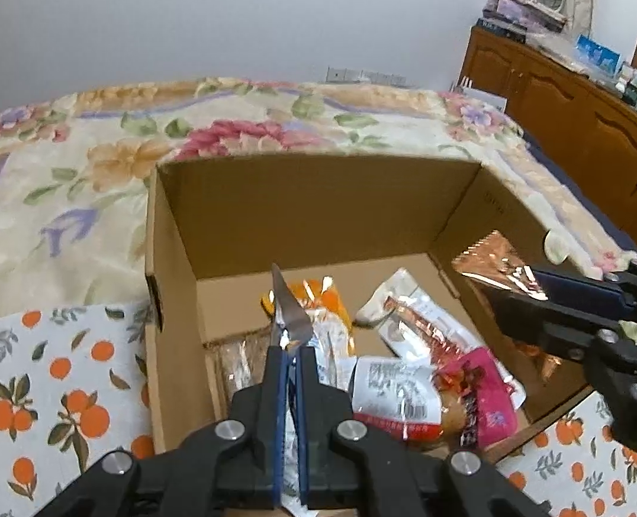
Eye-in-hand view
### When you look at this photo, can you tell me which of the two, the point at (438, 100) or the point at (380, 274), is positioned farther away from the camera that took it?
The point at (438, 100)

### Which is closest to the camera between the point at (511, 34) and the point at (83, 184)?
The point at (83, 184)

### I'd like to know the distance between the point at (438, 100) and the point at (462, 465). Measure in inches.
Approx. 38.8 inches

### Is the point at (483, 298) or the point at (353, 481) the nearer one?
The point at (353, 481)

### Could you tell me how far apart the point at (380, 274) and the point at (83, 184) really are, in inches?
Approx. 17.0 inches

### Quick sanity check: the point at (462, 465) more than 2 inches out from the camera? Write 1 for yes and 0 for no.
1

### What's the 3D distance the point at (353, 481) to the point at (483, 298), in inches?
Approx. 4.0 inches

